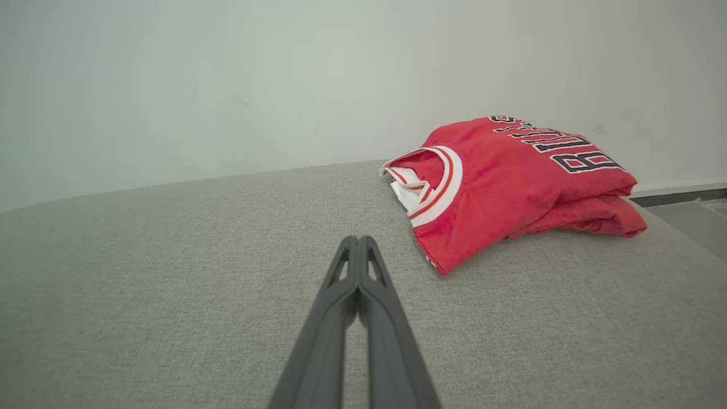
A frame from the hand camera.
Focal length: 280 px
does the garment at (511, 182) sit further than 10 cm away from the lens yes
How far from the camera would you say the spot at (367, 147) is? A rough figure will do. about 72 cm
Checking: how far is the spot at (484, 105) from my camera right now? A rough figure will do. about 68 cm
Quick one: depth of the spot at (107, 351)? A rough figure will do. about 19 cm
